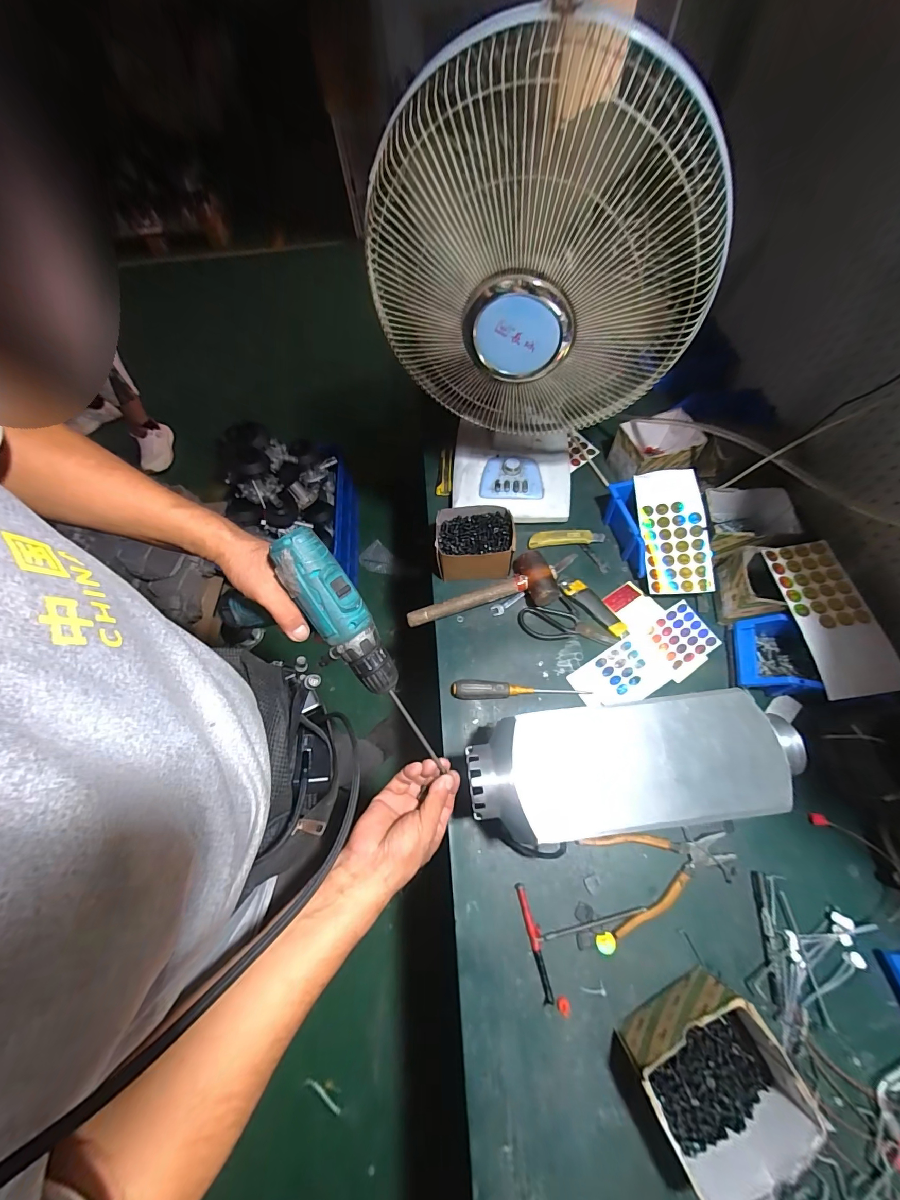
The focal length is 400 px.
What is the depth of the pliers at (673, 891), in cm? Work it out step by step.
Edges: (726, 831), (616, 944)
Real span parallel to the image plane ≈ 21.8 cm
Span in the image = √((726 − 616)² + (944 − 831)²) = 158 px
Distance from the camera = focal length × real span ÷ span in the image = 400 × 21.8 ÷ 158 = 55.2 cm
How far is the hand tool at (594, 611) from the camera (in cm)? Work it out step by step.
Edges: (567, 581), (624, 635)
Real span parallel to the image plane ≈ 14.2 cm
Span in the image = √((624 − 567)² + (635 − 581)²) = 79 px
Distance from the camera = focal length × real span ÷ span in the image = 400 × 14.2 ÷ 79 = 71.9 cm
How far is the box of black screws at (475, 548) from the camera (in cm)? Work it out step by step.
Edges: (434, 542), (515, 542)
Real span parallel to the image plane ≈ 15.1 cm
Span in the image = 515 − 434 = 81 px
Distance from the camera = focal length × real span ÷ span in the image = 400 × 15.1 ÷ 81 = 74.6 cm
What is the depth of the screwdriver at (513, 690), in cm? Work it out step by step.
Edges: (450, 691), (591, 691)
Real span parallel to the image plane ≈ 23.0 cm
Span in the image = 591 − 450 = 141 px
Distance from the camera = focal length × real span ÷ span in the image = 400 × 23.0 ÷ 141 = 65.2 cm
